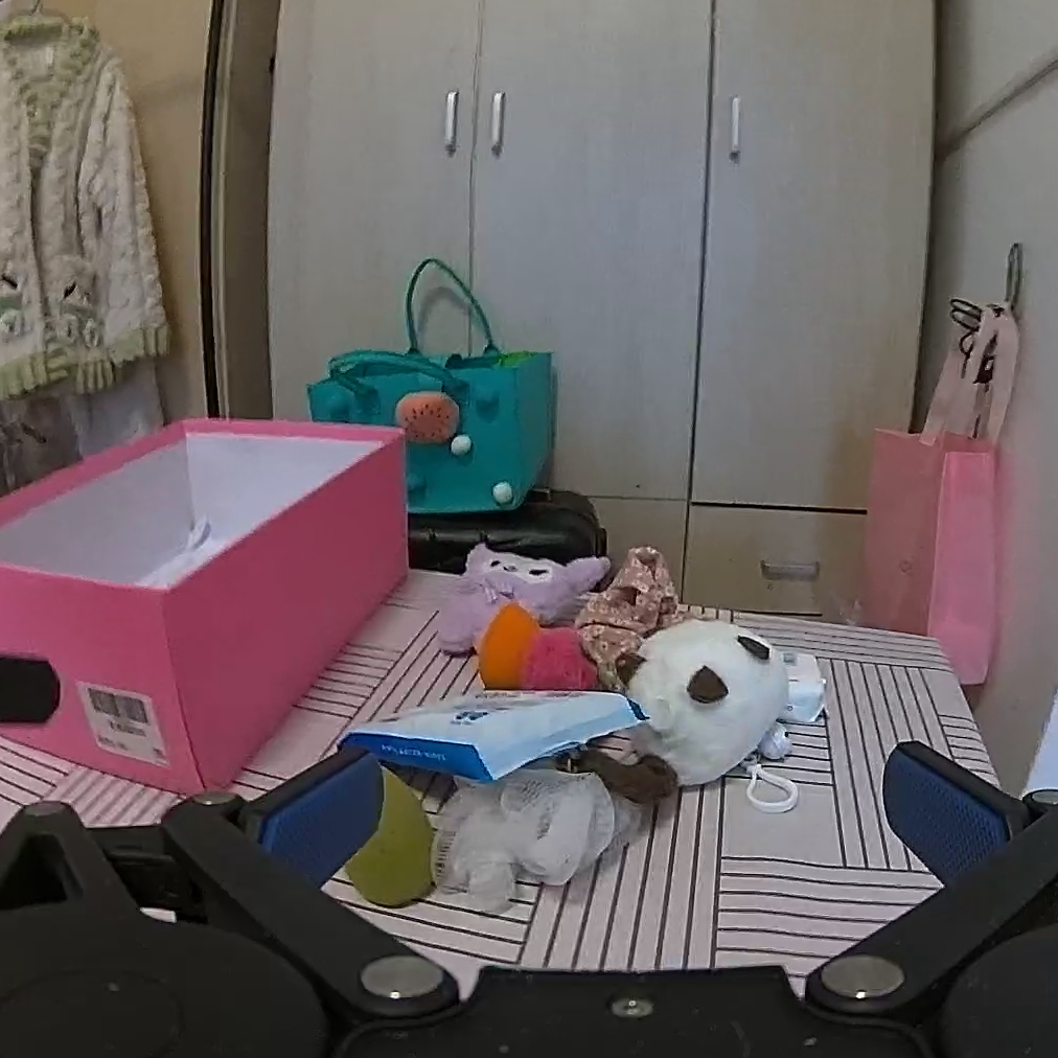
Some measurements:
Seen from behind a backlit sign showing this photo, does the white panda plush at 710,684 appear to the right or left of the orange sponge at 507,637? left
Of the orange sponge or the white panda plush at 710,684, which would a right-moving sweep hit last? the white panda plush
